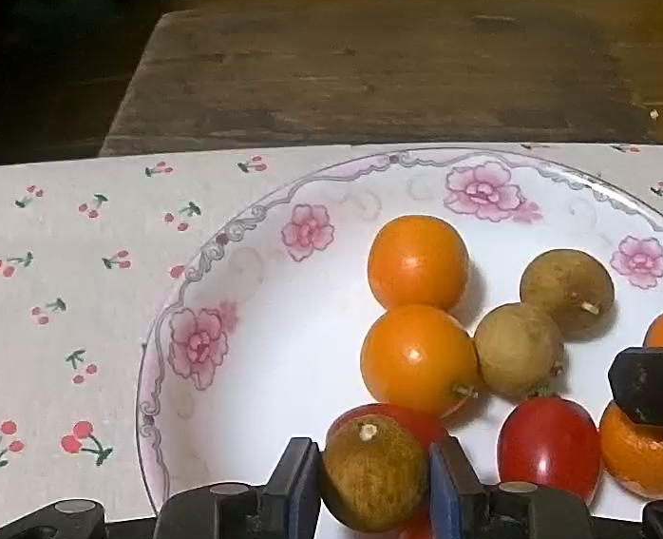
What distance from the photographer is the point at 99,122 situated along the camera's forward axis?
0.743 m

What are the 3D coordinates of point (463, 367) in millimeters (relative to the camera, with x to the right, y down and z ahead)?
(36, 27, 191)

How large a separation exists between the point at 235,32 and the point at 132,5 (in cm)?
61.9

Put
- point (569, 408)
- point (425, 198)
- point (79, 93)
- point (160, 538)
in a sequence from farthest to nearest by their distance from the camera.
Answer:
point (79, 93)
point (425, 198)
point (569, 408)
point (160, 538)

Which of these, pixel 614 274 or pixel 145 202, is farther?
pixel 145 202

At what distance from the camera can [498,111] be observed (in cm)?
33.7

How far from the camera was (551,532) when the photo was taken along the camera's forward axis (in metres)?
0.088

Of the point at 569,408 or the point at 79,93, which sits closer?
the point at 569,408

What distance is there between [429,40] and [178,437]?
0.915ft

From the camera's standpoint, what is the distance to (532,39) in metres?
0.382

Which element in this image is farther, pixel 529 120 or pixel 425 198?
pixel 529 120

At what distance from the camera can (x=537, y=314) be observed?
0.202 metres

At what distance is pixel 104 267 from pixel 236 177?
65 mm

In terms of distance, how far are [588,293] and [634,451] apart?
57 millimetres

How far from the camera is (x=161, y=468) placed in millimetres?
174

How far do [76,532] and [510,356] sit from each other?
0.450ft

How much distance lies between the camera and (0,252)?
0.898 ft

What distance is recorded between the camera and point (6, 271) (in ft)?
0.874

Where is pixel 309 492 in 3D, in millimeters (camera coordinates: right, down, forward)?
(-4, 41, 127)

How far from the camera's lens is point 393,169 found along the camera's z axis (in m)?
0.249

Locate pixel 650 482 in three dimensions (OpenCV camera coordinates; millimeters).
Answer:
(83, 56, 167)

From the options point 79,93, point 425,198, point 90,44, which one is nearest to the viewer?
point 425,198

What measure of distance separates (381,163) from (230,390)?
0.314 feet
